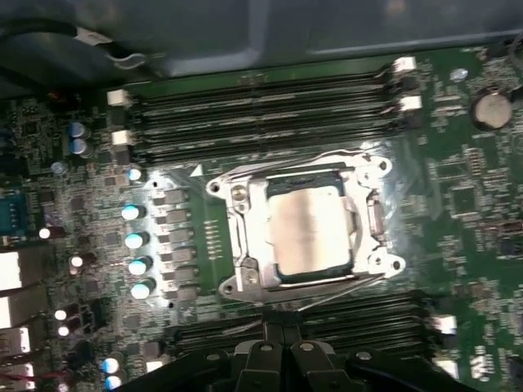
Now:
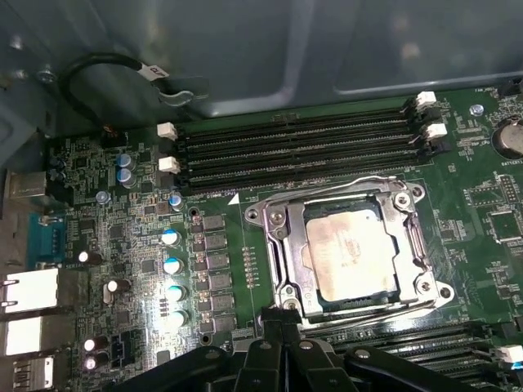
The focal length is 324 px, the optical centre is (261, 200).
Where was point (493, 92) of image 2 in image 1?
[481, 53]
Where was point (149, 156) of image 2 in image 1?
[105, 122]
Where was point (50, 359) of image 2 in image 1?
[24, 329]
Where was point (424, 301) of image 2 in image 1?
[374, 274]
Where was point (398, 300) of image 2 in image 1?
[351, 273]
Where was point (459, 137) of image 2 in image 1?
[435, 106]
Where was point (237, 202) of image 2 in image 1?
[199, 173]
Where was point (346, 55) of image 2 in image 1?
[317, 18]
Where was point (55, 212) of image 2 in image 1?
[10, 184]
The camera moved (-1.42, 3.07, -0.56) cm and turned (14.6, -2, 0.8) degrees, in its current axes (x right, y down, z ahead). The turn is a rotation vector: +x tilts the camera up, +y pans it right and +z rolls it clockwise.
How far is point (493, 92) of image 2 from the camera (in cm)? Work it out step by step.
In image 1: (481, 53)
Lens distortion: small
Without the rotation = (481, 53) rotated by (-14.6, 2, -0.8) degrees = (478, 139)
Disparity in y = 139 - 92 = 47 px
Pixels from centre = 139 - 200 = -61 px
Depth = (focal length · move down - pixels from centre · move ahead) / disparity = (324 · 3.07 - (-61) · (-0.56)) / 47 = (994.68 - 34.16) / 47 = 960.52 / 47 = 20.4 cm
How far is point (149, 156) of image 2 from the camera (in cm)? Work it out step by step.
In image 1: (105, 122)
Lens distortion: small
Without the rotation = (105, 122) rotated by (-14.6, 2, -0.8) degrees = (122, 209)
Disparity in y = 209 - 156 = 53 px
Pixels from centre = 209 - 200 = 9 px
Depth = (focal length · move down - pixels from centre · move ahead) / disparity = (324 · 3.07 - 9 · (-0.56)) / 53 = (994.68 - (-5.04)) / 53 = 999.72 / 53 = 18.9 cm
